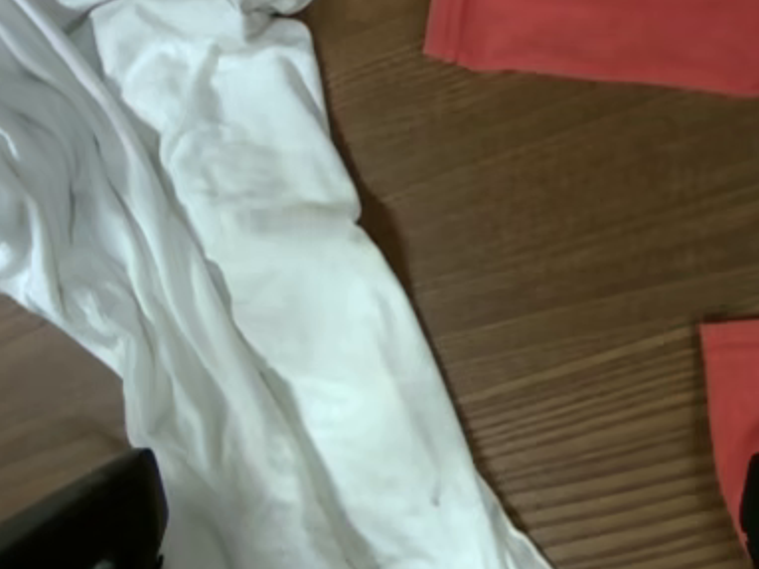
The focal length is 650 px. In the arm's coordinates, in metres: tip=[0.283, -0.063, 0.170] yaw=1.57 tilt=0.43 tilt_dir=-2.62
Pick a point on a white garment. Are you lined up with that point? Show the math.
White garment: pixel (86, 152)
Where the gripper would land: (566, 307)
Offset right in the picture ~ -0.234 m
Offset up in the picture ~ 0.067 m
Picture right, in the arm's axes = (cos(yaw), sin(yaw)) = (cos(1.57), sin(1.57)) = (0.001, 1.000)
Picture up, in the arm's axes = (-sin(yaw), cos(yaw)) = (-1.000, 0.001)
Move = offset right * picture right + offset up * picture up = -0.234 * (0.001, 1.000) + 0.067 * (-1.000, 0.001) = (-0.067, -0.234) m
Goal = tip + move = (0.283, -0.063) + (-0.067, -0.234) = (0.216, -0.297) m
Length of the move = sqrt((-0.067)**2 + (-0.234)**2) = 0.243 m
Lined up (within 0.02 m)? 0.243 >= 0.02, so no
